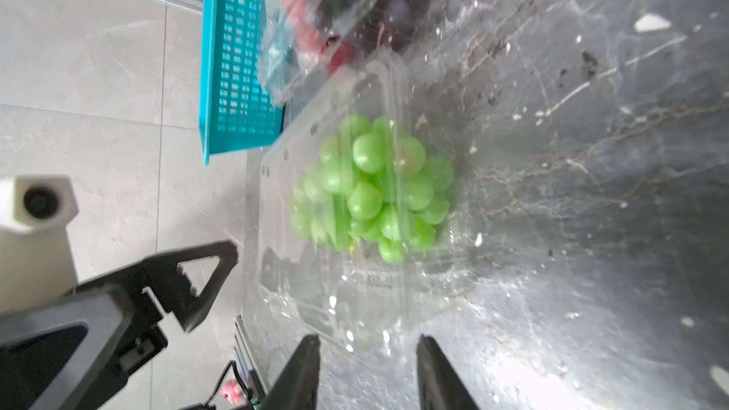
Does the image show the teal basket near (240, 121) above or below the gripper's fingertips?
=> Above.
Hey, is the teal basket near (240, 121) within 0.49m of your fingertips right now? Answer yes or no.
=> Yes.
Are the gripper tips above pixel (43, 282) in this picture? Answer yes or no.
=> No.
